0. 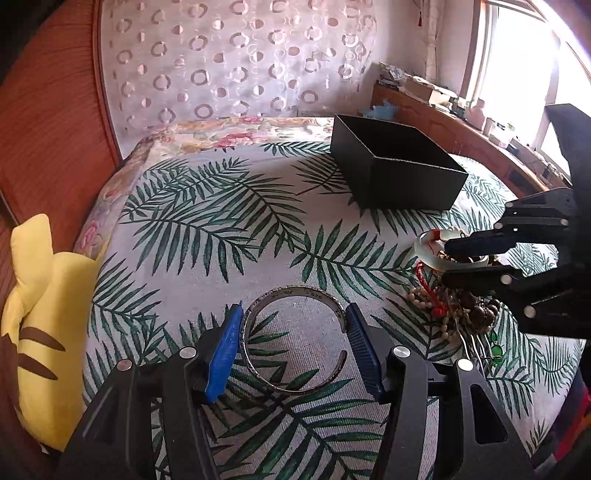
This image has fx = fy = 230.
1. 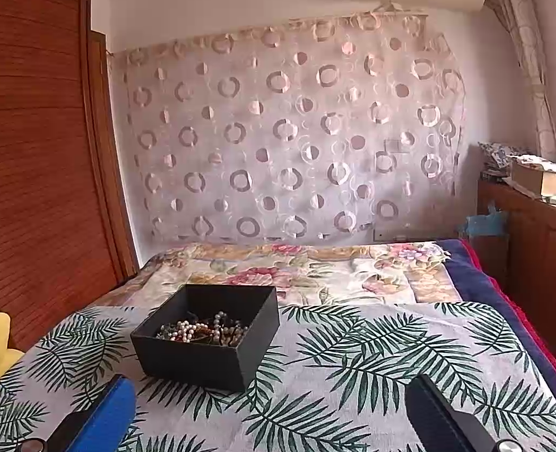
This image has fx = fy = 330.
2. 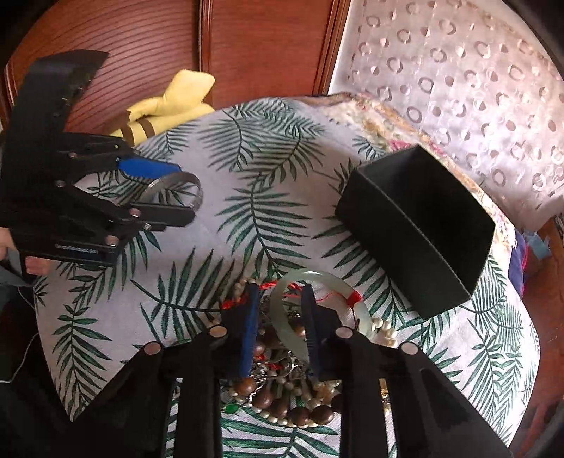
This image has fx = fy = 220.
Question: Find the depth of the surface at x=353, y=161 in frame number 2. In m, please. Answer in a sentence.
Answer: The depth of the surface at x=353, y=161 in frame number 2 is 0.248 metres.

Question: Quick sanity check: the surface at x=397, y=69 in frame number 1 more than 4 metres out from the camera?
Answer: No.

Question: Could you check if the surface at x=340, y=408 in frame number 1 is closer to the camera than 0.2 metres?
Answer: No.

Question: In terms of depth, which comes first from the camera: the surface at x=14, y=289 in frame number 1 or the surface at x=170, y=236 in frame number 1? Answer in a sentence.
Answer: Looking at the surface at x=14, y=289 in frame number 1 and the surface at x=170, y=236 in frame number 1, the camera sits closer to the surface at x=14, y=289 in frame number 1.

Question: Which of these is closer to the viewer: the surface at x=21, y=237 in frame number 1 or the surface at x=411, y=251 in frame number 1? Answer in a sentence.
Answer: Between the surface at x=411, y=251 in frame number 1 and the surface at x=21, y=237 in frame number 1, the nearer to the camera turns out to be the surface at x=21, y=237 in frame number 1.

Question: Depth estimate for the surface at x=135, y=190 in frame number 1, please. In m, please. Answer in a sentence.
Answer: The camera depth at the surface at x=135, y=190 in frame number 1 is 2.341 metres.

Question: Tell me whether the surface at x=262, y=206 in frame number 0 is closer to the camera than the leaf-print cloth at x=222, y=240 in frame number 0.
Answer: No.

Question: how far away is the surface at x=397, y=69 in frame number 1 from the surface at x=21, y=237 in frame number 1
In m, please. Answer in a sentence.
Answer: The segment joining the surface at x=21, y=237 in frame number 1 and the surface at x=397, y=69 in frame number 1 has a length of 2.179 metres.

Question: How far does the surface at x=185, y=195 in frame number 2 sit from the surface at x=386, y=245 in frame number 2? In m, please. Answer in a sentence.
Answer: The actual distance between the surface at x=386, y=245 in frame number 2 and the surface at x=185, y=195 in frame number 2 is close to 0.185 metres.

